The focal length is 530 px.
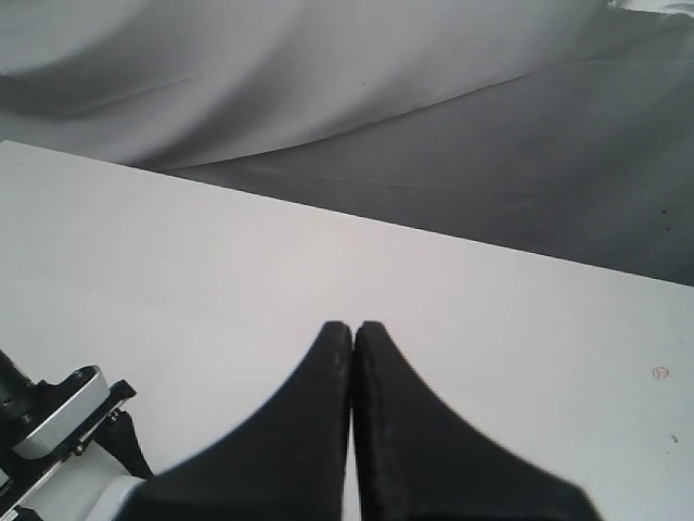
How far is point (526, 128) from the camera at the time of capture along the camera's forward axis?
0.884 metres

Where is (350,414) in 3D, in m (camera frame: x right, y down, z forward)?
(0.001, 0.035, 0.106)

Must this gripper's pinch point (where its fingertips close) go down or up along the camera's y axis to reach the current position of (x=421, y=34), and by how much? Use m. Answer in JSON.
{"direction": "up", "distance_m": 0.347}

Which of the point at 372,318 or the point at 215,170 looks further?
the point at 215,170

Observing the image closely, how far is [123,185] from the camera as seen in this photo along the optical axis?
88.6cm

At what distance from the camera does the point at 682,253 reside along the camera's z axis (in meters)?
0.923

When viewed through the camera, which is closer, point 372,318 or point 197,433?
point 197,433

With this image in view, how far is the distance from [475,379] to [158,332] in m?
0.373

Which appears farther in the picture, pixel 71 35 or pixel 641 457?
pixel 71 35

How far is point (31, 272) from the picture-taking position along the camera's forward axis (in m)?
0.749

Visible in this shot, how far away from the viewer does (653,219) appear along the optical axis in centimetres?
90.9

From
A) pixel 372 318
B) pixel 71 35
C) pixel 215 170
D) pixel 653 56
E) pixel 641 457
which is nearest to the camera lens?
pixel 641 457

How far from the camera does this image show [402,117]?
948 millimetres

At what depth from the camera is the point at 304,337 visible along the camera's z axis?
24.53 inches

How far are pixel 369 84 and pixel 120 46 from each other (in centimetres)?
48.6

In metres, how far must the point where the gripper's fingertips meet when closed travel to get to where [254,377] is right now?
0.496

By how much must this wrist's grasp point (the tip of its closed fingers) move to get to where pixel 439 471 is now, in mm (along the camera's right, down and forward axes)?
(9, -7, -60)

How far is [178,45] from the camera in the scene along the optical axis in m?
0.977

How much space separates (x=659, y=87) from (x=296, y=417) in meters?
0.869

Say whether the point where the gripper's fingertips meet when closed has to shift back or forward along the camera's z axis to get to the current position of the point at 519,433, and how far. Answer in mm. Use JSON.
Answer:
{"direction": "forward", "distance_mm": 396}

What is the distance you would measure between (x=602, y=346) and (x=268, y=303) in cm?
38.4

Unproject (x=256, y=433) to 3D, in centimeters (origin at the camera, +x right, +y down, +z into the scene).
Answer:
(-1.2, 2.6, 7.1)

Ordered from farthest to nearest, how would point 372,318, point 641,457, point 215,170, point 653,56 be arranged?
point 215,170
point 653,56
point 372,318
point 641,457

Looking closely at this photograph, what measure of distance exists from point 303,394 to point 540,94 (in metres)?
0.854

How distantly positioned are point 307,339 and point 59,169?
604 millimetres

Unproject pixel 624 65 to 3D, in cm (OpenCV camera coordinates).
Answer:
(39.8, -24.5, 77.2)

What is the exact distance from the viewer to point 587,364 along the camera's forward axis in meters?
0.564
